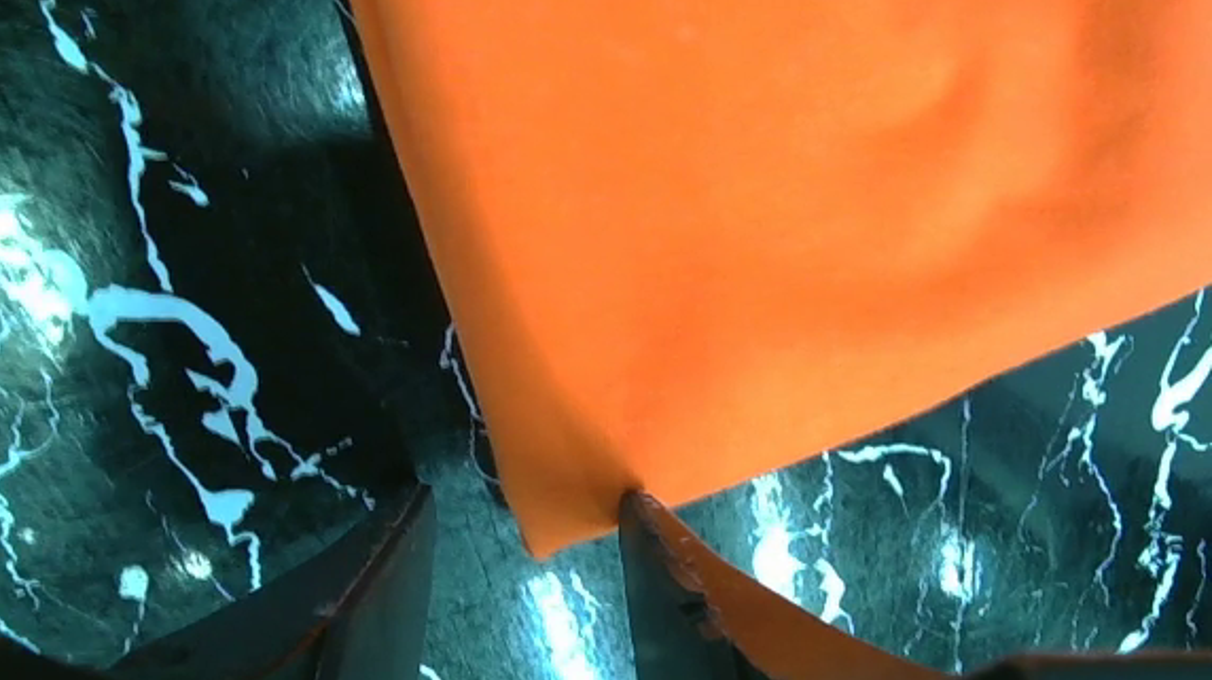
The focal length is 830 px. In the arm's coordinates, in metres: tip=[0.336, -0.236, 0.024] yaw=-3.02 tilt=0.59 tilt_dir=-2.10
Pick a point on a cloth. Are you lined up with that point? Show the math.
Cloth: pixel (772, 166)
Going straight down, the gripper lands at: (518, 504)
Offset right in the image ≈ 0.041 m
Offset up in the image ≈ 0.061 m
Image right, in the arm's axes = (cos(yaw), sin(yaw)) = (cos(-3.02), sin(-3.02)) = (-0.993, -0.121)
Image up, in the arm's axes = (-sin(yaw), cos(yaw)) = (0.121, -0.993)
Move = offset right × image right + offset up × image up = 0.041 × (-0.993, -0.121) + 0.061 × (0.121, -0.993) = (-0.033, -0.066) m
New position = tip + move = (0.336, -0.236) + (-0.033, -0.066) = (0.303, -0.302) m
Length of the move = √((-0.033)² + (-0.066)²) = 0.074 m
Lined up (within 0.02 m)? 0.074 ≥ 0.02, so no
